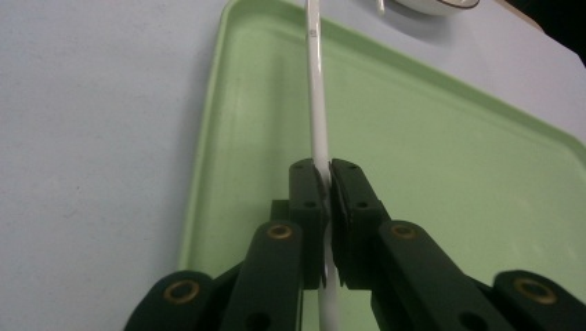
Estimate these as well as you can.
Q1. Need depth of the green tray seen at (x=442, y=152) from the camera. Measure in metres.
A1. About 0.201 metres

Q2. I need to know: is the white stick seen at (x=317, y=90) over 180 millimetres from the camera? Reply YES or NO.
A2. NO

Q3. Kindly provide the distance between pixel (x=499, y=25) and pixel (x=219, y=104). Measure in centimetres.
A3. About 41.5 centimetres

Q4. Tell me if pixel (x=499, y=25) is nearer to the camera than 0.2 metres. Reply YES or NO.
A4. NO

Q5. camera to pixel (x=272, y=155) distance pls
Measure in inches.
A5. About 5.4 inches

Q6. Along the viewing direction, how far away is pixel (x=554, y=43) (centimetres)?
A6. About 47.0 centimetres

